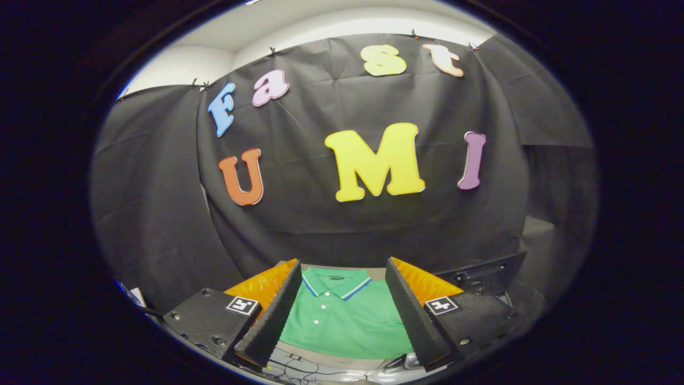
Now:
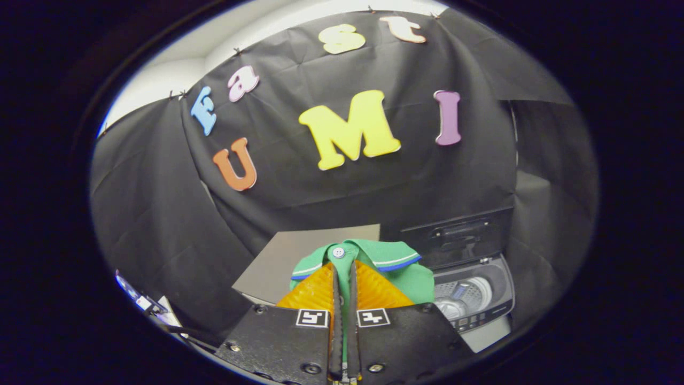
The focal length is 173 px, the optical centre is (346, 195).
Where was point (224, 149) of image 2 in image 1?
[233, 157]
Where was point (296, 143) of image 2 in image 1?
[315, 166]
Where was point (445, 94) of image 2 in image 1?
[474, 136]
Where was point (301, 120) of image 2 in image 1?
[327, 142]
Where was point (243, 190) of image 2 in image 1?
[244, 205]
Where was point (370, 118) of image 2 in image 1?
[400, 154]
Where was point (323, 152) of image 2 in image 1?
[344, 182]
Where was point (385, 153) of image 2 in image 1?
[408, 193]
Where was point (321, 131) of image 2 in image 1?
[346, 159]
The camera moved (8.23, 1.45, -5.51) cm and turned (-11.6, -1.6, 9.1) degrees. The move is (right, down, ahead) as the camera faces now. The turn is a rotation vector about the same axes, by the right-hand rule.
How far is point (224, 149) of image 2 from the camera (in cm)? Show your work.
Match in image 1: (233, 157)
Lens distortion: too large to triangulate
Estimated depth ≈ 75.2 cm
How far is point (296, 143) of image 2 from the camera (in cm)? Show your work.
Match in image 1: (315, 166)
Lens distortion: too large to triangulate
Estimated depth ≈ 69.3 cm
